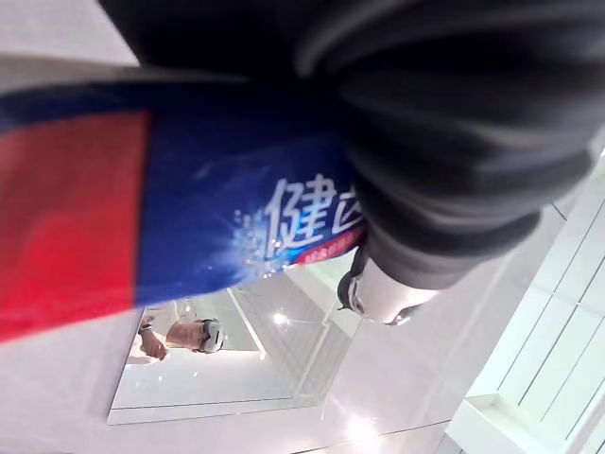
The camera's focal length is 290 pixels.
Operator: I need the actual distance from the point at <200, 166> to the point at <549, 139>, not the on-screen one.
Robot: 3.9 in.
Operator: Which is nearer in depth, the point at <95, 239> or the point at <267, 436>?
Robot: The point at <95, 239>.
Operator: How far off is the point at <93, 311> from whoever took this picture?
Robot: 4.6 in.
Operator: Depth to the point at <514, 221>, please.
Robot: 3.8 in.
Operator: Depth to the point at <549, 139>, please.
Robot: 2.5 in.
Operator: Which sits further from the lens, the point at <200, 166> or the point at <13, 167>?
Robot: The point at <200, 166>.
